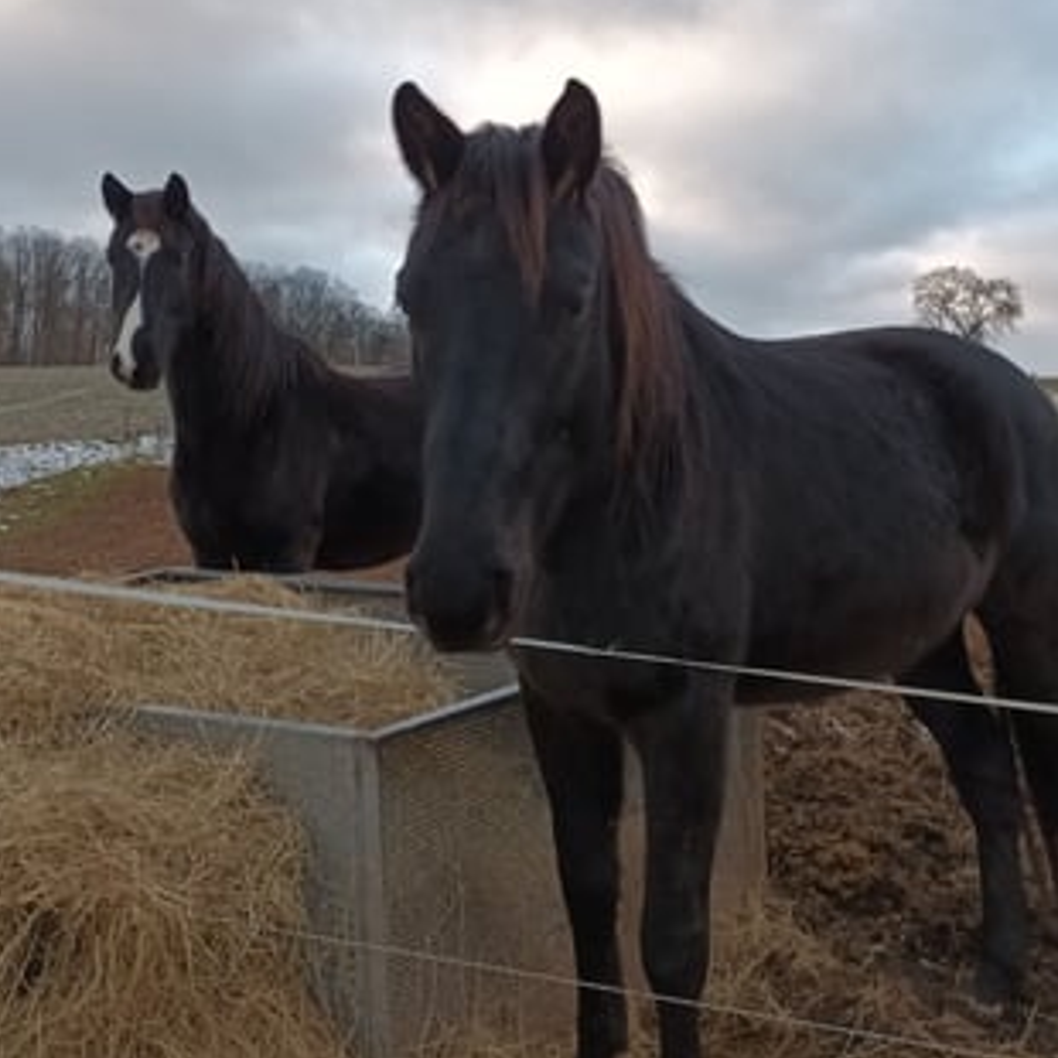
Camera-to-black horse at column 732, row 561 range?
Around 2.47 m

